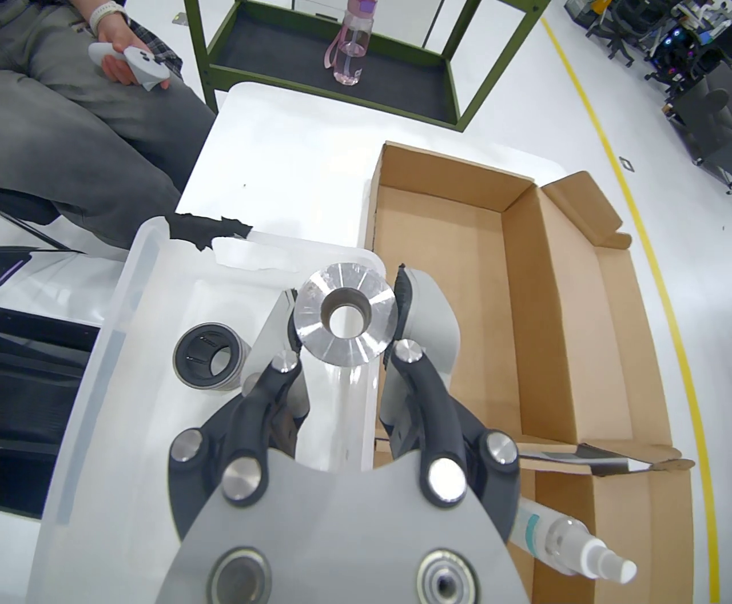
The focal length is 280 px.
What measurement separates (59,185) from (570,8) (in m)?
4.556

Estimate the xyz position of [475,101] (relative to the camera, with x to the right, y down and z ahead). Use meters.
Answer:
(0.271, -0.434, 0.606)

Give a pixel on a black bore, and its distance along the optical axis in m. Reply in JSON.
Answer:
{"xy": [209, 356], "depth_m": 0.236}

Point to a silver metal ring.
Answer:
(368, 337)

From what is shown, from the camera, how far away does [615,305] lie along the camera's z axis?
1.329 feet

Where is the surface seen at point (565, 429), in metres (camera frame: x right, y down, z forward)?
(0.202, 0.135, 0.251)

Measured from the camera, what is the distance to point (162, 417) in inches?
9.66

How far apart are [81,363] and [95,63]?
0.558 meters

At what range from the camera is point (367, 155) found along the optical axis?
1.320 feet

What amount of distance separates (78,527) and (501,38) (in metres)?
3.105

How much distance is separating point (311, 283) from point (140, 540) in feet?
0.948

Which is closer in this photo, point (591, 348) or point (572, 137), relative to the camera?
point (591, 348)

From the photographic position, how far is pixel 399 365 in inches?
3.39

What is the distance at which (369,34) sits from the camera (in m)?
0.641

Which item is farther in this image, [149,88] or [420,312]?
[149,88]

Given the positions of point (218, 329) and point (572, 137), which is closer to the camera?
point (218, 329)

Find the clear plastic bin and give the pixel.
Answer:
(84, 394)

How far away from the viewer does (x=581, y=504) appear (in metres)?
0.231

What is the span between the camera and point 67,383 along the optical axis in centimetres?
47.8

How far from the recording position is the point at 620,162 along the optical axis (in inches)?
67.43
